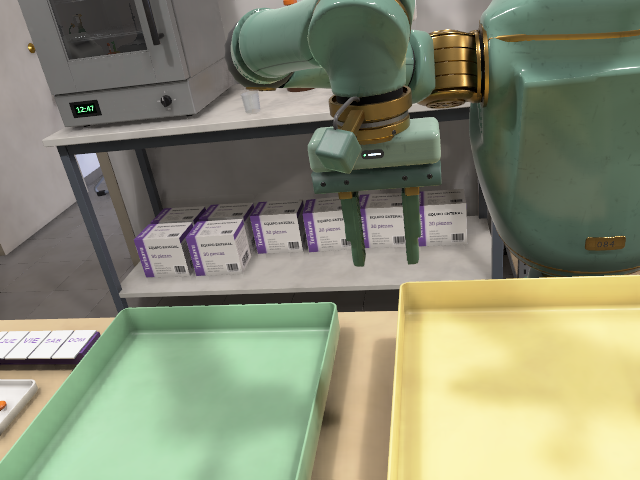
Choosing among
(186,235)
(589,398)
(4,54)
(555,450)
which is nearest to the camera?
(555,450)

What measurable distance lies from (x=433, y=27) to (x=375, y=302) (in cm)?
109.9

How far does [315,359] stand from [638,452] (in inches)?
15.48

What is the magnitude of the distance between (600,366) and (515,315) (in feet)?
0.402

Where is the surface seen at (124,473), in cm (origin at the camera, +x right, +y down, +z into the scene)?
(-22.3, 26.6, 63.1)

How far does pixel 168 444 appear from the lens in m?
0.661

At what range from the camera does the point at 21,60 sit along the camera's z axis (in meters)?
3.390

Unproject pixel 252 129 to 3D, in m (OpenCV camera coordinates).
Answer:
(-0.221, -0.362, 1.815)

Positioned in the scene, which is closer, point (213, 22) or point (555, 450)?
point (555, 450)

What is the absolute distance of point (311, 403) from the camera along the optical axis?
68.8 cm

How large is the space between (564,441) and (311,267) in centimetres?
169.8

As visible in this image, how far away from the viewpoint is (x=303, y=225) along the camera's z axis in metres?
2.352

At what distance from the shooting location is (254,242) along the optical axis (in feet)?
7.905

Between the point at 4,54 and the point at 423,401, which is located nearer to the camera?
the point at 423,401

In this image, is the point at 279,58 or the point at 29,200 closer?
the point at 279,58

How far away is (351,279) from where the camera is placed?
6.824 ft

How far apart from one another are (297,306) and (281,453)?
0.232 m

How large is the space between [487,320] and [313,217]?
1.562 m

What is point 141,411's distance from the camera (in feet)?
2.355

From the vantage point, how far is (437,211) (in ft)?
7.035

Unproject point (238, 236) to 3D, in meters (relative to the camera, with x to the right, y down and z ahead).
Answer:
(-0.325, -0.014, 2.206)

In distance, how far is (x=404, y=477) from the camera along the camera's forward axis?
1.692 ft

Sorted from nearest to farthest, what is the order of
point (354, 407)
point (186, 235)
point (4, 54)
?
1. point (354, 407)
2. point (186, 235)
3. point (4, 54)
